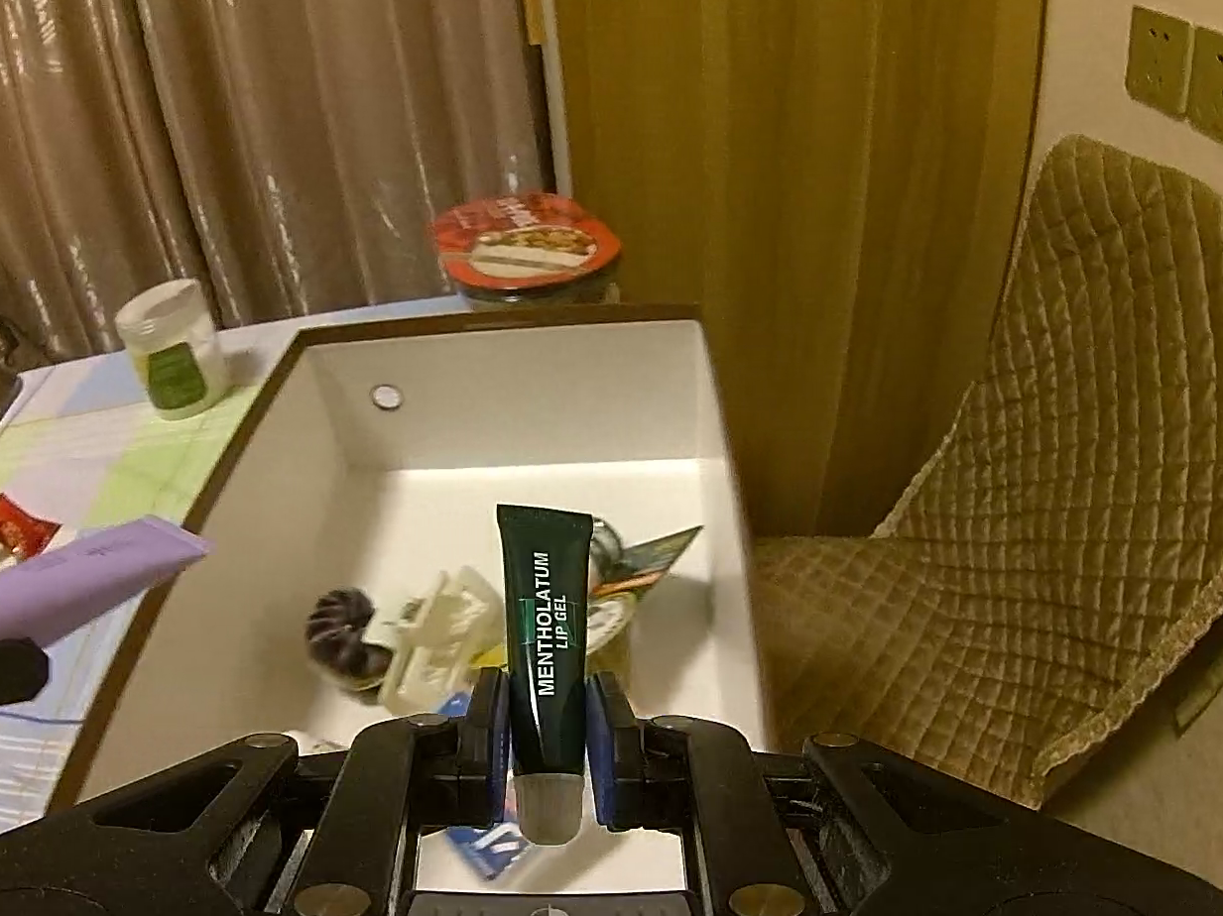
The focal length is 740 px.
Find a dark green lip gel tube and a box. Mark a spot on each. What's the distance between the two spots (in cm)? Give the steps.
Dark green lip gel tube: at (542, 543), depth ~ 12.8 cm
Box: at (377, 454), depth ~ 48.9 cm
Offset in the image plane ~ 12.2 cm
Depth offset = 48.9 - 12.8 = 36.1 cm
Distance = sqrt(offset in the image plane**2 + depth offset**2) = sqrt(12.2**2 + 36.1**2) = 38.1 cm
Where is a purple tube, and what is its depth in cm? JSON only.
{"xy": [52, 593], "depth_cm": 18.8}
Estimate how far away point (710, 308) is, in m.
0.74
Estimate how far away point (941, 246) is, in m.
0.69
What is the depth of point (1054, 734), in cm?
52.2
